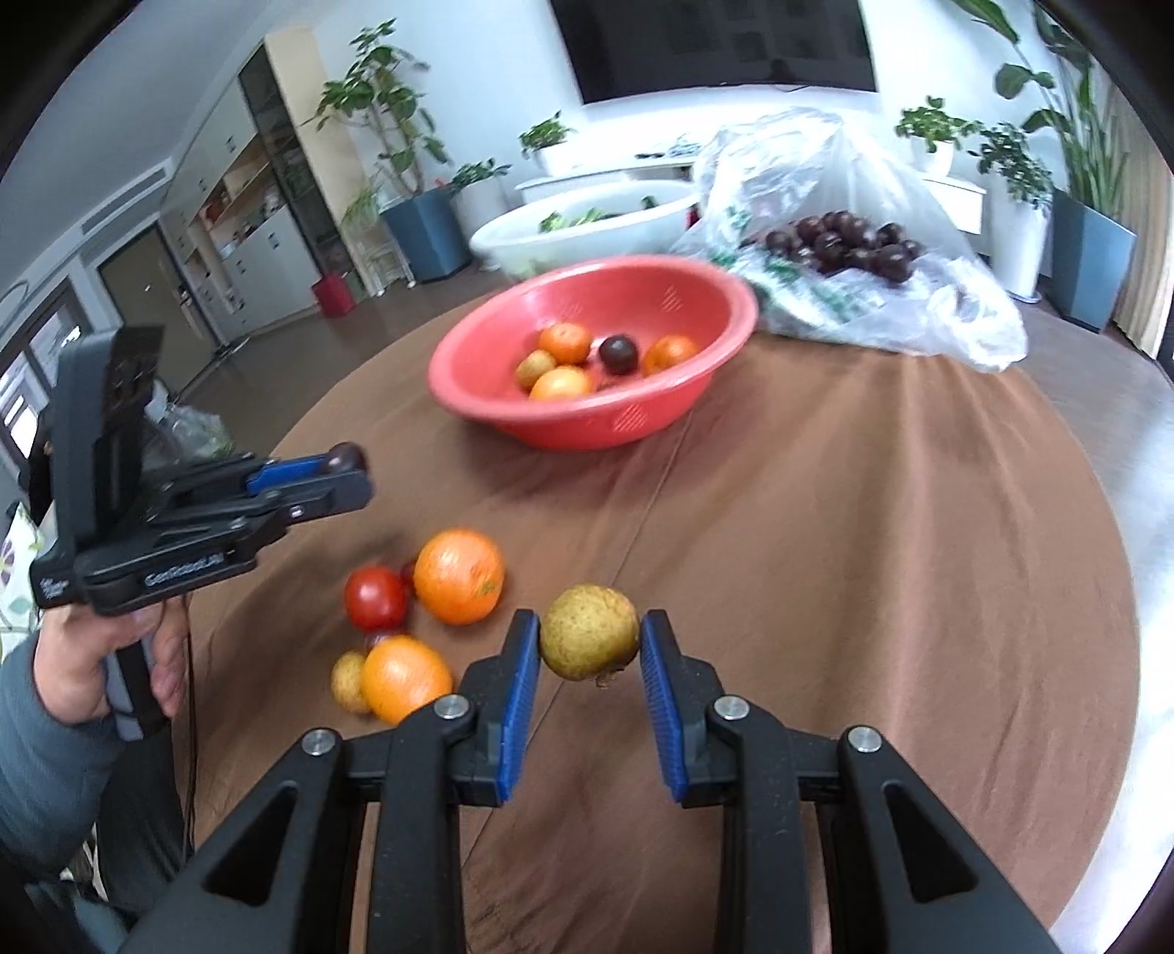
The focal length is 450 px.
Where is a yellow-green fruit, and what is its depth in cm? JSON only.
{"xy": [588, 632], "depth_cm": 10.9}
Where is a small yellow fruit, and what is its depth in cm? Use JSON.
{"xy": [348, 683], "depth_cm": 16.1}
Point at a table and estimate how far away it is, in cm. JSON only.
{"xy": [880, 573], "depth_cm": 15.3}
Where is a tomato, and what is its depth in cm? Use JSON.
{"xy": [376, 596], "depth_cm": 18.5}
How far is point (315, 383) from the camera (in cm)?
177.6
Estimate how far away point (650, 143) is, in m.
1.57
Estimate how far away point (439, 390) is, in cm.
22.6
